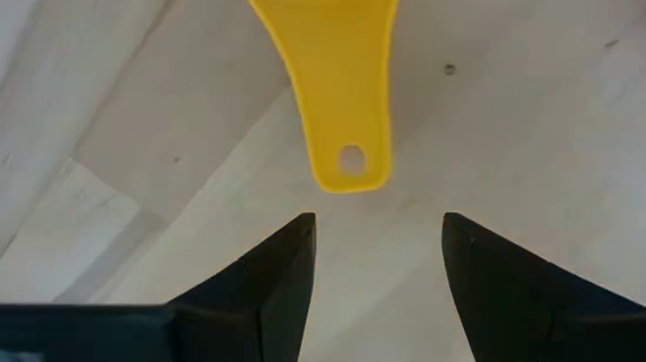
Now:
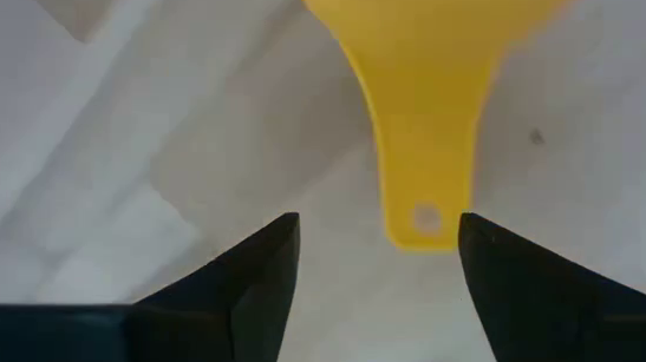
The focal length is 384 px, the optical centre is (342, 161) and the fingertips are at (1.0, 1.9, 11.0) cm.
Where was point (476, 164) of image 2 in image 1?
[394, 102]
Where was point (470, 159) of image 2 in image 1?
[382, 94]
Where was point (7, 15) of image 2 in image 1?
out of view
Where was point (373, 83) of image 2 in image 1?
[284, 34]
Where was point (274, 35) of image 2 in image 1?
out of view
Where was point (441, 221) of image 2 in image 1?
[366, 162]
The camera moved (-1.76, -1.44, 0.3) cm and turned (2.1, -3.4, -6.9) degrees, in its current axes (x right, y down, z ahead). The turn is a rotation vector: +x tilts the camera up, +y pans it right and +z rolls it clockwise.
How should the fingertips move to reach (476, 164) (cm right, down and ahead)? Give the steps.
In image 1: (394, 102)
Lens distortion: small
Corrected for the turn = (394, 102) rotated by (-2.1, 3.4, 6.9) degrees = (423, 124)
Parallax in x = 423 - 476 = -53 px
Pixels from centre = 423 - 342 = 81 px
Depth = (focal length · move right - pixels from centre · move ahead) / parallax = (384 · (-1.76) - 81 · 0.3) / (-53) = (-675.84 - 24.3) / (-53) = -700.14 / (-53) = 13.2 cm
Right of the camera = (x - centre x) · depth / focal length = (476 - 342) · 13.2 / 384 = 4.6 cm
Down from the camera = (y - centre y) · depth / focal length = (164 - 161) · 13.2 / 384 = 0.1 cm
Offset = (right, down, depth) - fingertips = (4.6, 0.1, 13.2) - (1.0, 1.9, 11.0) = (3.6, -1.8, 2.2) cm
If I closed now, would that point be between the fingertips? no
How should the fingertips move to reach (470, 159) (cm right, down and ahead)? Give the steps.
In image 1: (382, 94)
Lens distortion: small
Corrected for the turn = (382, 94) rotated by (-2.1, 3.4, 6.9) degrees = (412, 115)
Parallax in x = 412 - 470 = -58 px
Pixels from centre = 412 - 342 = 70 px
Depth = (focal length · move right - pixels from centre · move ahead) / parallax = (384 · (-1.76) - 70 · 0.3) / (-58) = (-675.84 - 21) / (-58) = -696.84 / (-58) = 12.0 cm
Right of the camera = (x - centre x) · depth / focal length = (470 - 342) · 12.0 / 384 = 4.0 cm
Down from the camera = (y - centre y) · depth / focal length = (159 - 161) · 12.0 / 384 = -0.1 cm
Offset = (right, down, depth) - fingertips = (4.0, -0.1, 12.0) - (1.0, 1.9, 11.0) = (3.0, -2.0, 1.0) cm
If I closed now, would that point be between the fingertips? no
